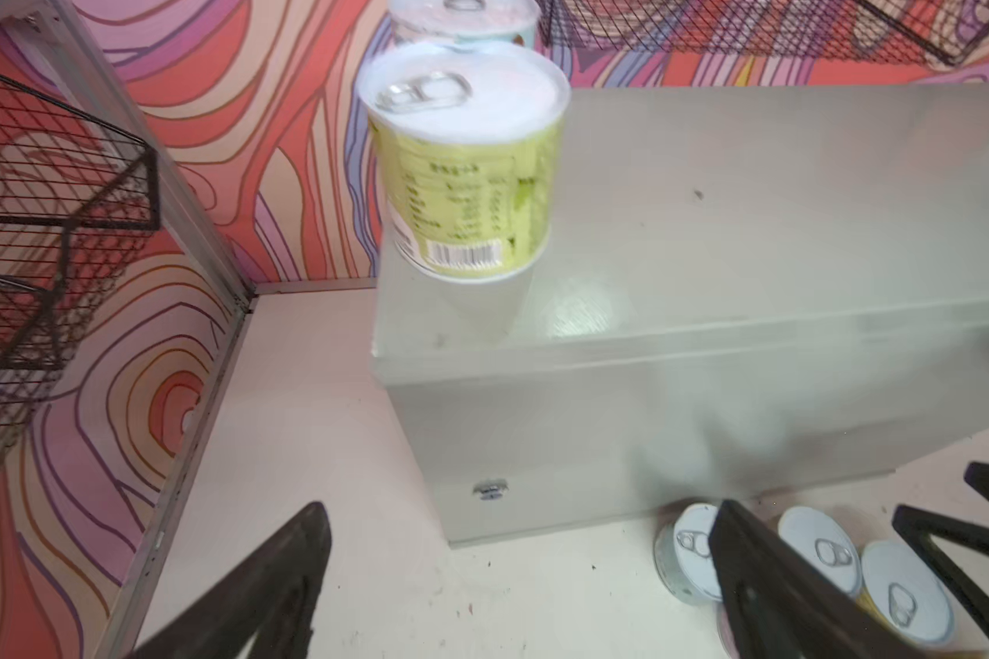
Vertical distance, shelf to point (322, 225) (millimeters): 90
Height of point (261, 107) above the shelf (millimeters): 250
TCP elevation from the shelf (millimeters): 370
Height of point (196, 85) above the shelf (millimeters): 274
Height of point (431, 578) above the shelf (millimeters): 0
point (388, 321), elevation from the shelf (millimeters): 351
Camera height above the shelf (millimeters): 475
